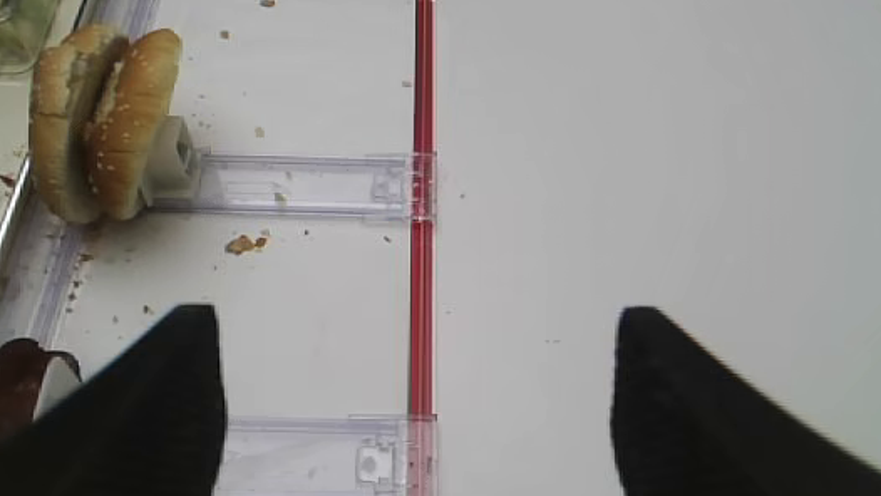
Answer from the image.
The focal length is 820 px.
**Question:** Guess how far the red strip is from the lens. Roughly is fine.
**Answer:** 0.35 metres

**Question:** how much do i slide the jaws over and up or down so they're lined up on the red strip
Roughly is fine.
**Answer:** 0.00 metres to the right; 0.15 metres down

